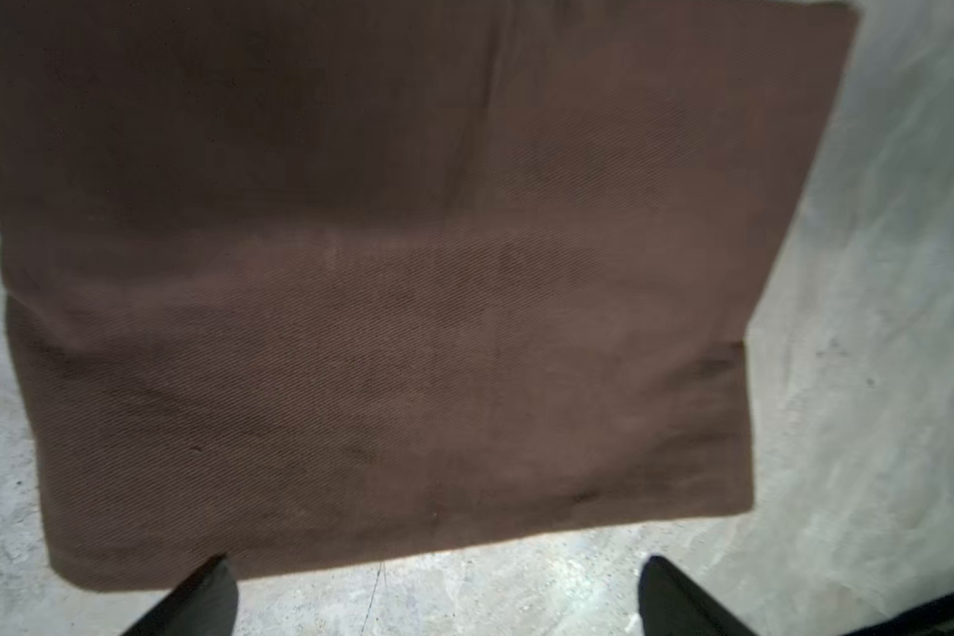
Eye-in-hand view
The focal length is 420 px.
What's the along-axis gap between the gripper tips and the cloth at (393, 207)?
Roughly 0.100 m.
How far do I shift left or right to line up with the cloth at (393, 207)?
Left 0.014 m.
